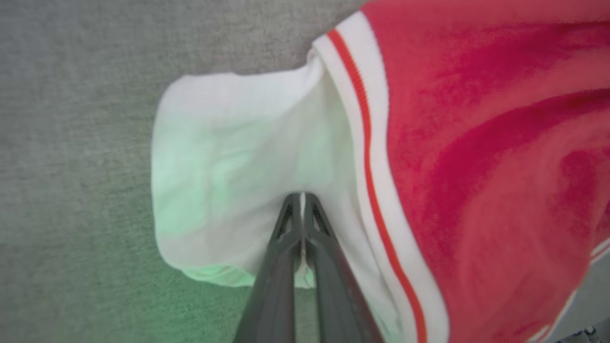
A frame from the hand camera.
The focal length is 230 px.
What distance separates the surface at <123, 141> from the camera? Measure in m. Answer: Estimated at 0.090 m.
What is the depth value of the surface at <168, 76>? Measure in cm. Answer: Somewhere near 9.1 cm.
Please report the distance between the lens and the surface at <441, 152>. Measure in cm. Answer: It's 10.8 cm away.
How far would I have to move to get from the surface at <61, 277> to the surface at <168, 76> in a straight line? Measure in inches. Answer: Looks like 3.7 in.
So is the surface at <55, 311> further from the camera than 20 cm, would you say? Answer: Nope
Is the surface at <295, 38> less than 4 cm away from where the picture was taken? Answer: Nope
